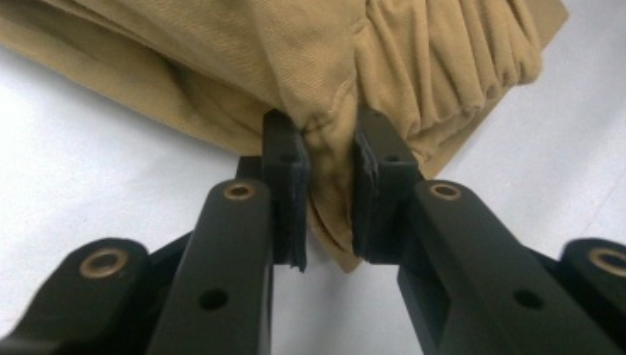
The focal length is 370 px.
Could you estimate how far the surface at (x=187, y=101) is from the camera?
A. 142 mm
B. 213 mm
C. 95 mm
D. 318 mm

C

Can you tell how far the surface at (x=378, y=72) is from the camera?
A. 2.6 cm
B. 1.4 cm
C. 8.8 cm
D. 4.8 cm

C

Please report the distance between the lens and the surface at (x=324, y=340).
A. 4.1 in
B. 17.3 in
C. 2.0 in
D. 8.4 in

A

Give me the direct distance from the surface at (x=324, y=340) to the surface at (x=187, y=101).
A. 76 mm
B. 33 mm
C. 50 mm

A

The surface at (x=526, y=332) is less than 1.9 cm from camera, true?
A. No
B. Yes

A

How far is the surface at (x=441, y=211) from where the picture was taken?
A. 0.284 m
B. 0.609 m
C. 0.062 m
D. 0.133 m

C

